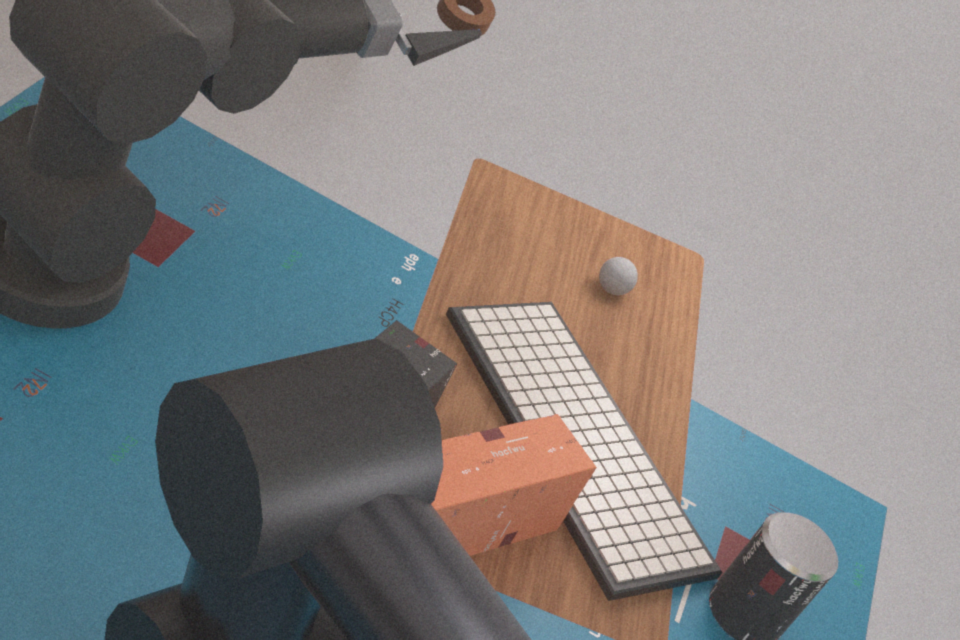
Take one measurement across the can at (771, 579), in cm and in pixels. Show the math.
Actual size ~ 7.2 cm
Opposite edges: (740, 552), (804, 607)
Apparent size = sqrt((804 - 740)**2 + (607 - 552)**2) = 84 px
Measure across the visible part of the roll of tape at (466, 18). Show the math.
Actual size ~ 5.7 cm
Opposite edges: (440, 18), (493, 18)
Apparent size = 493 - 440 = 53 px
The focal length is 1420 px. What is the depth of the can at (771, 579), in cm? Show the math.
Depth = focal length * actual size / apparent size = 1420 * 7.2 / 84 = 121.7 cm
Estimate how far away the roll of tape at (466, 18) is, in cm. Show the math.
Depth = focal length * actual size / apparent size = 1420 * 5.7 / 53 = 152.7 cm
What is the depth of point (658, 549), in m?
1.305
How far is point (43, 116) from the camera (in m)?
1.155
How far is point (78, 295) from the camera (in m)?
1.241
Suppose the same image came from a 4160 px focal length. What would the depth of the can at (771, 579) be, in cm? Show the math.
Depth = focal length * actual size / apparent size = 4160 * 7.2 / 84 = 356.6 cm
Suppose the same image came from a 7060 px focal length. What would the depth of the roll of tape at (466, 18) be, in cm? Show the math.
Depth = focal length * actual size / apparent size = 7060 * 5.7 / 53 = 759.3 cm
